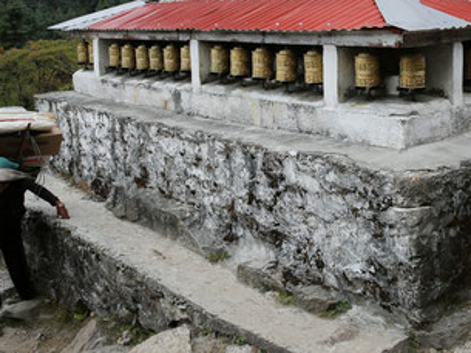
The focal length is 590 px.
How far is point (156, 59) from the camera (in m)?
5.844
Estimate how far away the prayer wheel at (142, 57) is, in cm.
604.3
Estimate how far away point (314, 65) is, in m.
4.191
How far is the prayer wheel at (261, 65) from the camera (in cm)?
462.9
